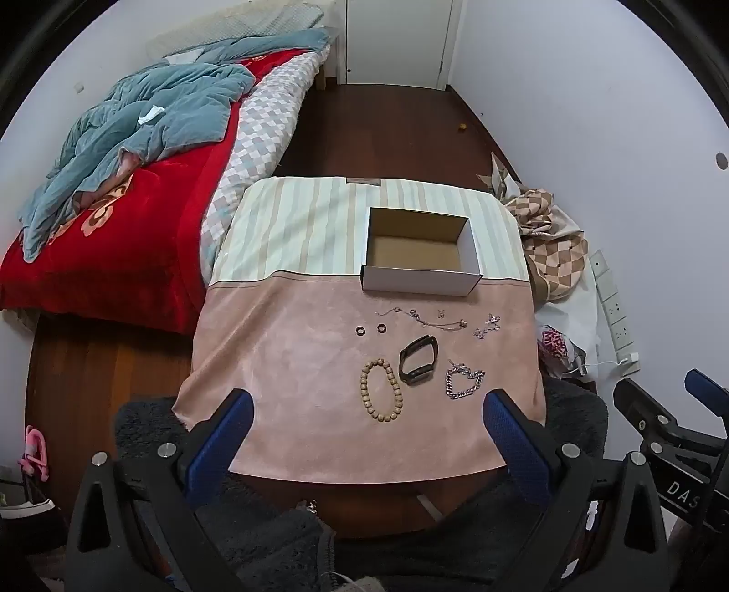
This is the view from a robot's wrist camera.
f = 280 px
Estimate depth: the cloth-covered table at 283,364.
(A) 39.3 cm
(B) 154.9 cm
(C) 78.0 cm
(A)
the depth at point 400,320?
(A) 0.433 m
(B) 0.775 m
(A)
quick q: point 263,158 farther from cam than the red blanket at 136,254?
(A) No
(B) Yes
(B)
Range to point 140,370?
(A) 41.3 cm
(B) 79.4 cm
(B)
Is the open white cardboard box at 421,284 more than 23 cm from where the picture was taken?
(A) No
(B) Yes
(B)
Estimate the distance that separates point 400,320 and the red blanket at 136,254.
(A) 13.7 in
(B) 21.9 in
(B)
